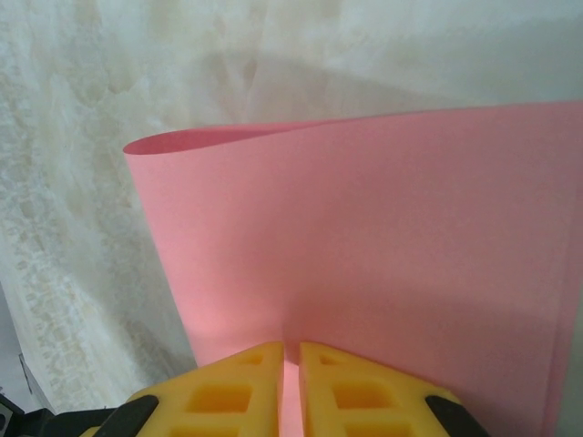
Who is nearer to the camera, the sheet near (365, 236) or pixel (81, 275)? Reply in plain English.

Of the sheet near (365, 236) and pixel (81, 275), the lower depth value goes to the sheet near (365, 236).

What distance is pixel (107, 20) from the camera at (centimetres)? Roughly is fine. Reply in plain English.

The depth of pixel (107, 20) is 12 centimetres.

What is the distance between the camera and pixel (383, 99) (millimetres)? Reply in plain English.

From where the picture was taken, pixel (383, 99) is about 62 millimetres away.

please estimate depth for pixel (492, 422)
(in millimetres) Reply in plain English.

From the lens, pixel (492, 422) is about 65 millimetres away.

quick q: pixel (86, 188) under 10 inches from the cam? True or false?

true

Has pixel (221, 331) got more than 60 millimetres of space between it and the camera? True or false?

true

